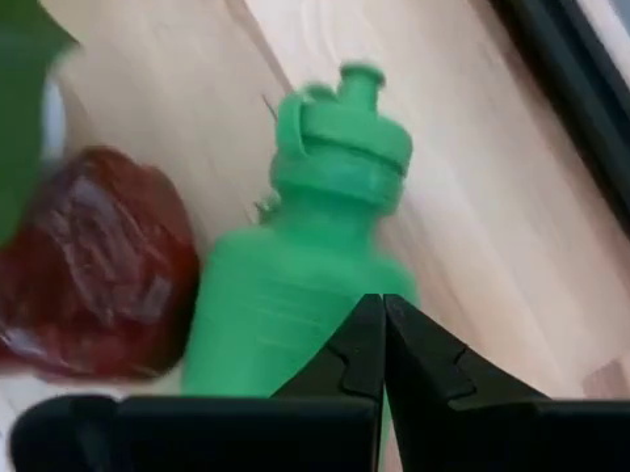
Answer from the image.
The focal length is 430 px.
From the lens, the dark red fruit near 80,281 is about 15.1 cm away.
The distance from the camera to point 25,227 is 15.5 cm.
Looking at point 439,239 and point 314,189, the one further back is point 439,239.
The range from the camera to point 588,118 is 16.9 cm.
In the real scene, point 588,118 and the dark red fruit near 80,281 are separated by 20.4 cm, point to point.
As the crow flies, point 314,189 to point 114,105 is 12.3 cm.
